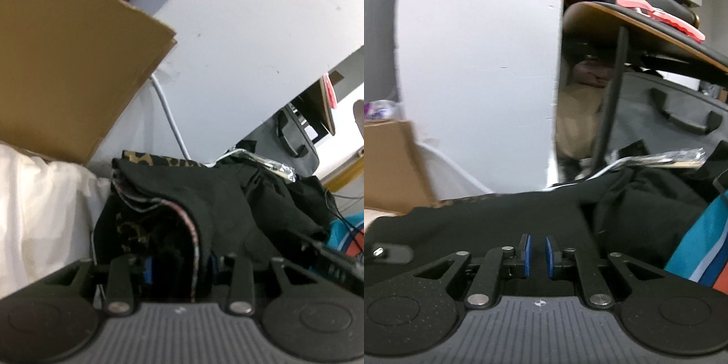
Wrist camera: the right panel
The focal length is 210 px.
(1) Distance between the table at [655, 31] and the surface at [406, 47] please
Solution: 42.3 centimeters.
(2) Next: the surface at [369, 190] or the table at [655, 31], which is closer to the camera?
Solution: The table at [655, 31].
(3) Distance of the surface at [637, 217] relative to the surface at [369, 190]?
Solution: 54.2 centimeters.
